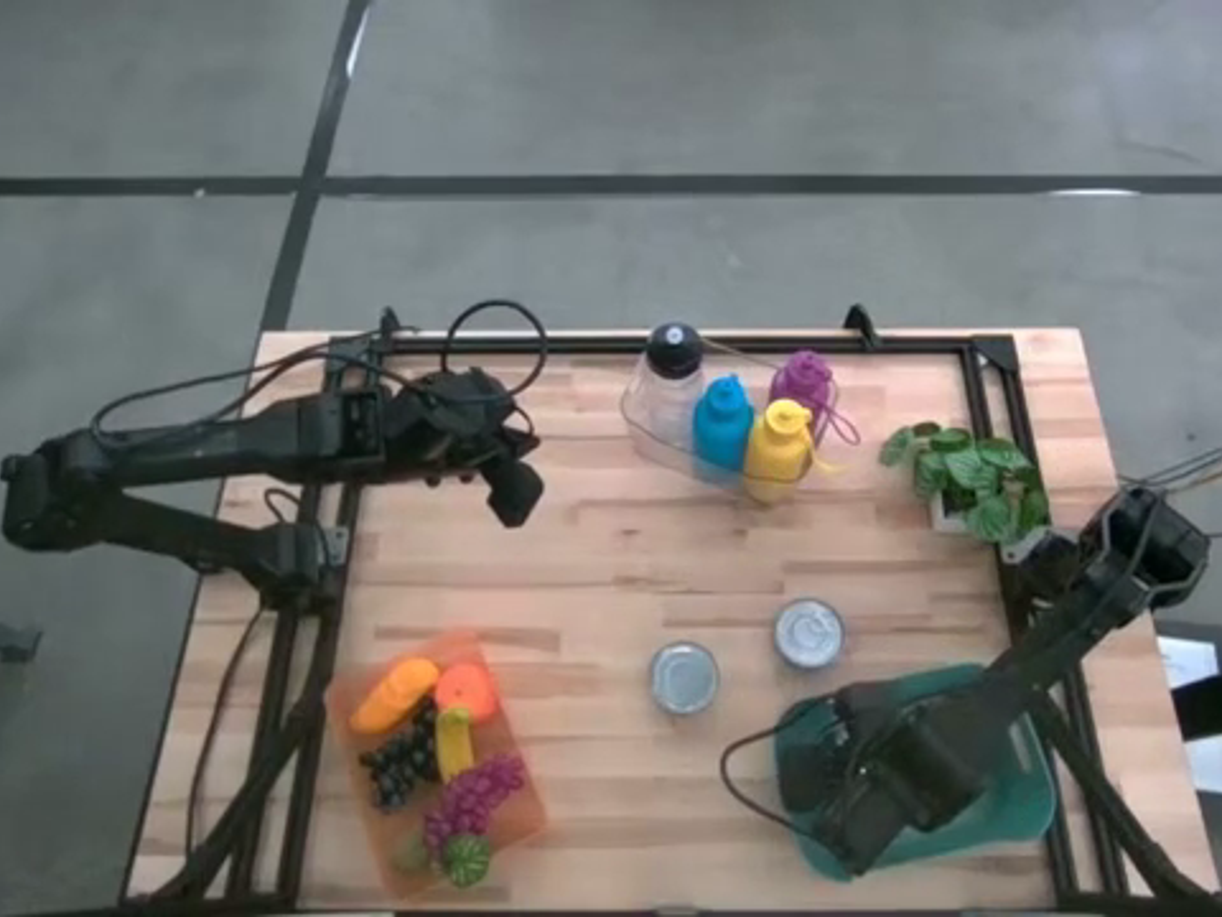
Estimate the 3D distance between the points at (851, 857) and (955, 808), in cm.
9.6
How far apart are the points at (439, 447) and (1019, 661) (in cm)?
50.8
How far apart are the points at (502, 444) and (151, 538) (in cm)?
34.5
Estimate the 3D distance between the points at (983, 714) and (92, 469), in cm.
73.9
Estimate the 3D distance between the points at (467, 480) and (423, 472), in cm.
6.9
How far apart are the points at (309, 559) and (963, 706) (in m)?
0.696
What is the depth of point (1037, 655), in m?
0.627
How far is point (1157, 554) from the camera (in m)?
0.648
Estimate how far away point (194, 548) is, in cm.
81.5
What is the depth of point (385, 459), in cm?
69.5
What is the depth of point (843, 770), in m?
0.800
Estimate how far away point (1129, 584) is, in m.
0.612
